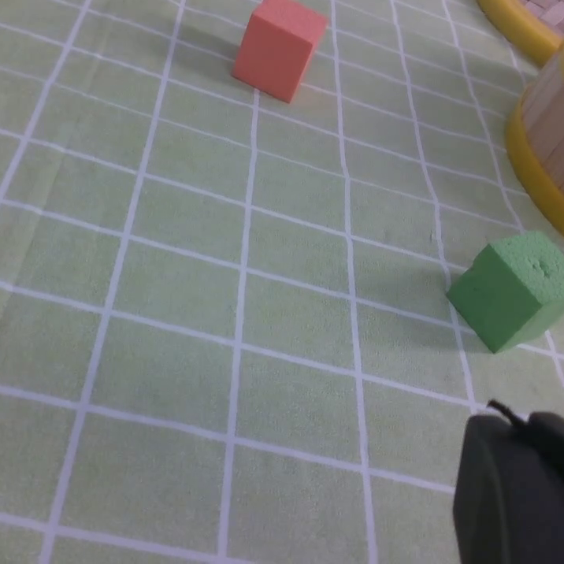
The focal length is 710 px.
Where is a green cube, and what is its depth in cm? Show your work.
Pixel: (521, 285)
Opposite edges: (471, 329), (558, 250)
Size in the image = √((558 - 471)² + (329 - 250)²) = 118 px
True size ≈ 4.8 cm
Depth = focal length × true size / size in the image = 710 × 4.8 / 118 = 28.9 cm
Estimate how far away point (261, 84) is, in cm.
37.3
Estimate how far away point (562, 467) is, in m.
0.096
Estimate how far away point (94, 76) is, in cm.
33.5
